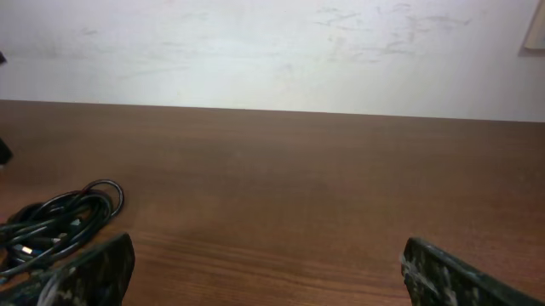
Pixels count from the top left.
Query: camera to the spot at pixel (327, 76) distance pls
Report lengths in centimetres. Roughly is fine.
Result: 57
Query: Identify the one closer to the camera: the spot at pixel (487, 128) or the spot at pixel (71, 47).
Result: spot at pixel (487, 128)
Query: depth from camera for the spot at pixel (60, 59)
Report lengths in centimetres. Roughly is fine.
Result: 66
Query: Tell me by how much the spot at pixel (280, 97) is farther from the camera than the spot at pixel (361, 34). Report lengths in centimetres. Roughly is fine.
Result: 9
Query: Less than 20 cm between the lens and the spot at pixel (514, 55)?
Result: No.
